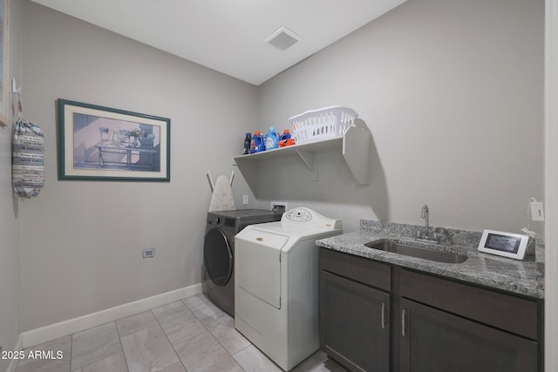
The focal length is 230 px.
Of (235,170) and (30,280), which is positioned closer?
(30,280)

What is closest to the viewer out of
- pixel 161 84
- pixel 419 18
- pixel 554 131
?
pixel 554 131

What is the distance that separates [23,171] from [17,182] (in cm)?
8

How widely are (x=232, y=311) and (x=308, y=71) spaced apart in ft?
8.25

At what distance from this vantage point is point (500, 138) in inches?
52.4

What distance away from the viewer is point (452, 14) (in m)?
1.50

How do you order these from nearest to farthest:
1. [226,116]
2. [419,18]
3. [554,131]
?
[554,131] → [419,18] → [226,116]

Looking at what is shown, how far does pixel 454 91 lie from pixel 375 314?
1.48 m

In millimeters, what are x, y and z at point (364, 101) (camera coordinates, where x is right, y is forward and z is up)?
(731, 1958, 728)

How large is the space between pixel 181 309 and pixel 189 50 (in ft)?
8.53

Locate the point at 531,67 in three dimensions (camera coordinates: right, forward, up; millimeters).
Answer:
(1376, 1240, 646)

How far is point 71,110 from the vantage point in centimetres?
185

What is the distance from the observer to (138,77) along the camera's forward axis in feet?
7.18

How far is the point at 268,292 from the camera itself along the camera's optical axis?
1.61 m

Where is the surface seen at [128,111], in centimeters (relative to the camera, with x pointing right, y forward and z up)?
(-141, 213, 70)

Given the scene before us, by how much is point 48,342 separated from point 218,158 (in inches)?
83.0

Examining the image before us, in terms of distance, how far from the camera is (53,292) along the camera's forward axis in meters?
1.80

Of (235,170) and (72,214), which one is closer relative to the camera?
(72,214)

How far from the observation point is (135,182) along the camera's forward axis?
2178 millimetres

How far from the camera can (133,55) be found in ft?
7.09

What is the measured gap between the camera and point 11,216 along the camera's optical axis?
146 centimetres

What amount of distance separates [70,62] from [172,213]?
1.53 m

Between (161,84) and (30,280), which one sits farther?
(161,84)
